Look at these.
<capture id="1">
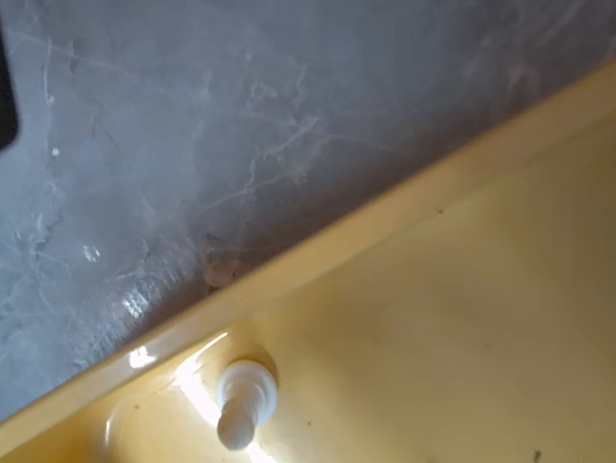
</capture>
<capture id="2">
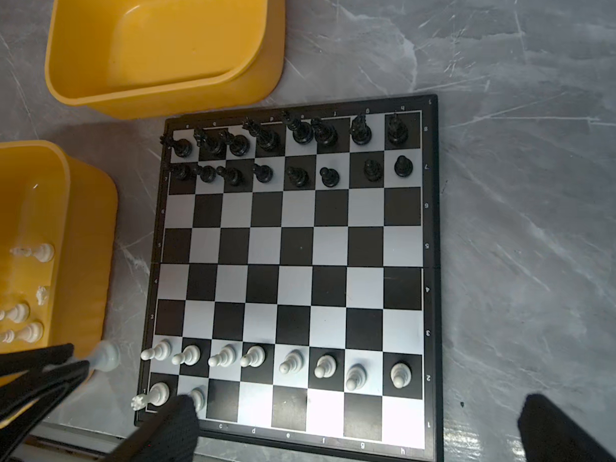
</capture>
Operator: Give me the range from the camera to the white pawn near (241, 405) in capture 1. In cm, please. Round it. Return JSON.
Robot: {"value_cm": 12}
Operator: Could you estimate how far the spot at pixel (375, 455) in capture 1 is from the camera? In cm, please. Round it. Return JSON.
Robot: {"value_cm": 14}
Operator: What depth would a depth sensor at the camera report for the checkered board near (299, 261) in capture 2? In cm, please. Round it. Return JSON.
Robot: {"value_cm": 31}
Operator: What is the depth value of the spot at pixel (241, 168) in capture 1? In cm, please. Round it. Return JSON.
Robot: {"value_cm": 13}
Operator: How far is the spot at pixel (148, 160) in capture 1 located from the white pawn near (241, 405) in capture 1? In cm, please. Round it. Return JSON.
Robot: {"value_cm": 8}
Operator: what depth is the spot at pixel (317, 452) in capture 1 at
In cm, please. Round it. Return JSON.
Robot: {"value_cm": 14}
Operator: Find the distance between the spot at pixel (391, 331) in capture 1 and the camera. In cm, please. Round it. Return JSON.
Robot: {"value_cm": 14}
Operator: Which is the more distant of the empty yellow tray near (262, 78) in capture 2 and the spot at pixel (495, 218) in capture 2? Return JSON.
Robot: {"value": "empty yellow tray near (262, 78) in capture 2"}
